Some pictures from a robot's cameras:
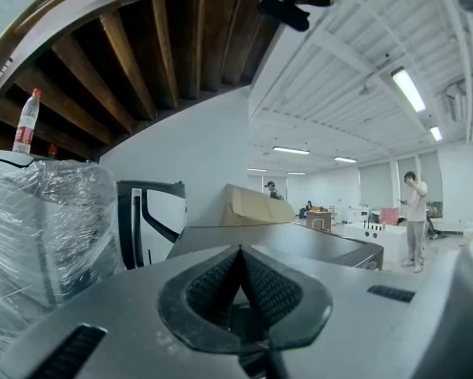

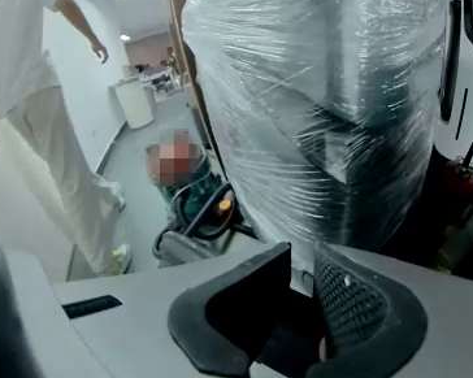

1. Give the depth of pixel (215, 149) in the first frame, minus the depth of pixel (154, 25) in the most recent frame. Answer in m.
-1.70 meters
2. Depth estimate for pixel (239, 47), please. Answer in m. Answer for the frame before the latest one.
0.95 meters
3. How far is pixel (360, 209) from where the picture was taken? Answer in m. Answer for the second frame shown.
0.32 meters
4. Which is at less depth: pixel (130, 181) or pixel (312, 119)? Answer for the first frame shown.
Pixel (130, 181)
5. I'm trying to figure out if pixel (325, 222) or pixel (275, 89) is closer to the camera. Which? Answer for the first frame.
Pixel (275, 89)
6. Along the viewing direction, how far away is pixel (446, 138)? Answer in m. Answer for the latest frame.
0.51 meters
